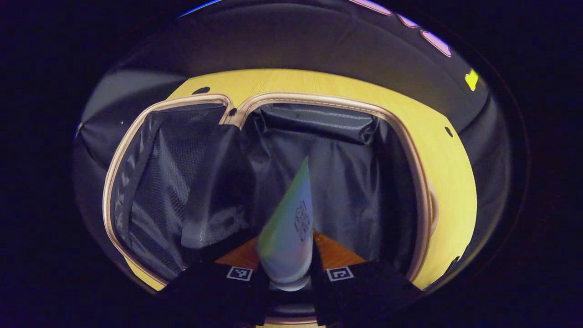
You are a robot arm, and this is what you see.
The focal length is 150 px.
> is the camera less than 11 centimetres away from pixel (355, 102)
Nope
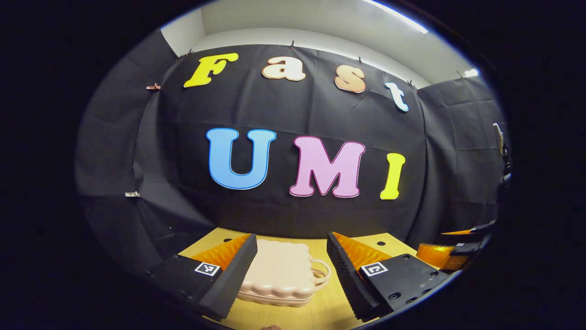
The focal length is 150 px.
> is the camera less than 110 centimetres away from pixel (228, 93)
Yep
